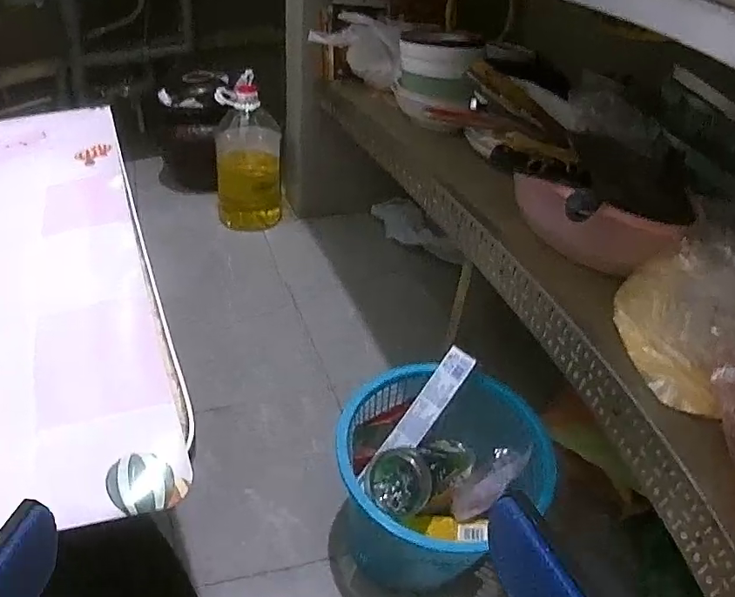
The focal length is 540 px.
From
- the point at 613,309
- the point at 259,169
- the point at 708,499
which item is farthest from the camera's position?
the point at 259,169

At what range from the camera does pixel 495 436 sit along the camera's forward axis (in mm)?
652

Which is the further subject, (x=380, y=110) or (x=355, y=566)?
(x=380, y=110)

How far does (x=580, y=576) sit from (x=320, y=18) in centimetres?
116.8

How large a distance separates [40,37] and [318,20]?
100.7 centimetres

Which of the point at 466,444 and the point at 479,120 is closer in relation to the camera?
the point at 479,120

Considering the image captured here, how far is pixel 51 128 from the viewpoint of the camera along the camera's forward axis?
1.780 feet

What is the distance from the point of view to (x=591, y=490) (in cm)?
72.4

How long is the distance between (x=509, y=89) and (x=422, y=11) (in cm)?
58.4

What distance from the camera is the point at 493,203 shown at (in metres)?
0.70

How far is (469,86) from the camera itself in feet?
2.79

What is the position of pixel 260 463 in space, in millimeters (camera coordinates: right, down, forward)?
(-157, 248, 769)

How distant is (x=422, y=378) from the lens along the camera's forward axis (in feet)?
2.15

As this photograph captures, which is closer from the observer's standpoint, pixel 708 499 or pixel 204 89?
pixel 708 499

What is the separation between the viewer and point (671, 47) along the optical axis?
2.308 ft

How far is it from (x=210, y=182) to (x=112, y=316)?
1191 millimetres

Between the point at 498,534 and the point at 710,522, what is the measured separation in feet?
1.26

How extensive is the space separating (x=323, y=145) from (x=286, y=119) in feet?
0.42

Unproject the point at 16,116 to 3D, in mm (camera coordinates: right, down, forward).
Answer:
(-1131, -655, 1442)

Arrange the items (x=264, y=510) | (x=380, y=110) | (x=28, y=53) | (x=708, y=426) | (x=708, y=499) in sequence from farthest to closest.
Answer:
(x=28, y=53)
(x=380, y=110)
(x=264, y=510)
(x=708, y=426)
(x=708, y=499)

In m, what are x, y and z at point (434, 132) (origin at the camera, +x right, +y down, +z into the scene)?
(0.123, -0.288, 0.901)

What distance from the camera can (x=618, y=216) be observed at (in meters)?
0.52

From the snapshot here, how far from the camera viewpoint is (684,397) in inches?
17.06
